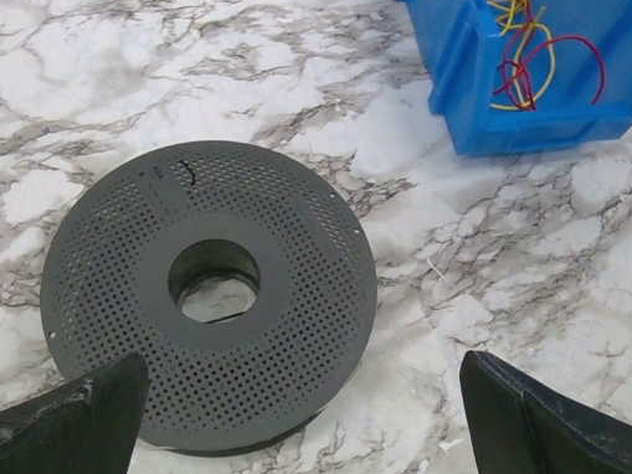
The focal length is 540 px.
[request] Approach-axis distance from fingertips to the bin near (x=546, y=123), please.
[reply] Approx. 0.291 m
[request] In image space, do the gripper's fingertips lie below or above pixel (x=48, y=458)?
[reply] Above
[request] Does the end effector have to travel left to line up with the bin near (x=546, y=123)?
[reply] No
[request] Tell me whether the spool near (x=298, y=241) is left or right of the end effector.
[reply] Left
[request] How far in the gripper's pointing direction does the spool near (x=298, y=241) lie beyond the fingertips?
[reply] Approx. 0.165 m
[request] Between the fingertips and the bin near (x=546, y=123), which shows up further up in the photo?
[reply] The bin near (x=546, y=123)
